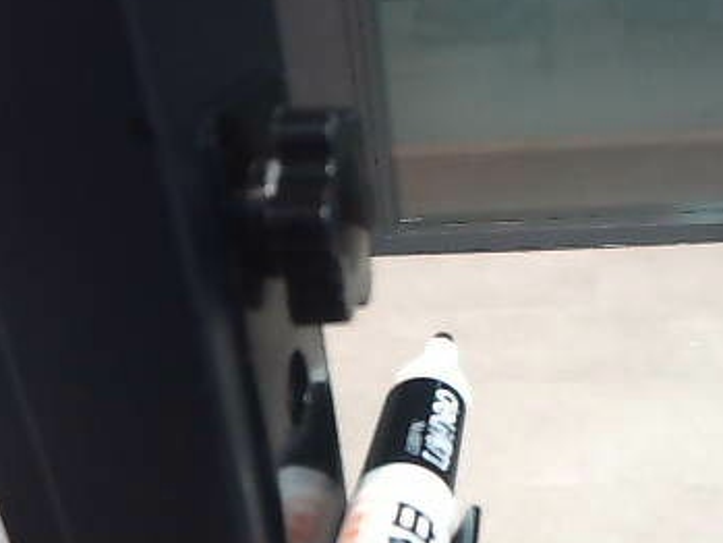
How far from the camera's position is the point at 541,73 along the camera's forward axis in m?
2.144

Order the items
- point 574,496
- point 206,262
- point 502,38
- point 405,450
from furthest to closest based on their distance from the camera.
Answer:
1. point 502,38
2. point 574,496
3. point 405,450
4. point 206,262

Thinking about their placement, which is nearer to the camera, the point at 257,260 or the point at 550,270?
the point at 257,260

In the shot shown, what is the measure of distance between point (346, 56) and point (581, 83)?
536mm

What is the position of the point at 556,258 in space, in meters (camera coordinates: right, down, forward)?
(0.475, -0.033, 2.269)

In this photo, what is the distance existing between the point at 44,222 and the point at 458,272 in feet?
7.185

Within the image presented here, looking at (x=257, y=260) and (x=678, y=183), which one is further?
(x=678, y=183)

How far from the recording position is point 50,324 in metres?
0.088

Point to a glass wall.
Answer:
(634,7)

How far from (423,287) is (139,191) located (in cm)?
213.4

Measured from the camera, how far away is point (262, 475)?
0.095 m

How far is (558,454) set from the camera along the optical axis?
1.546 meters

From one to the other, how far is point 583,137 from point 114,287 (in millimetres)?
2206

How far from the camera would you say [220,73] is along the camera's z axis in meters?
0.088

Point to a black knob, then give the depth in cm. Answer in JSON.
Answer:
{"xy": [295, 204], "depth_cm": 9.0}

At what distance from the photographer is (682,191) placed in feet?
7.314

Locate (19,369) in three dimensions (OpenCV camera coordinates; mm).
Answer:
(-32, 9, 92)

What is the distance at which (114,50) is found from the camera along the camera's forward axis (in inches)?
2.96

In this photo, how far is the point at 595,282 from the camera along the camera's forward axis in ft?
6.976
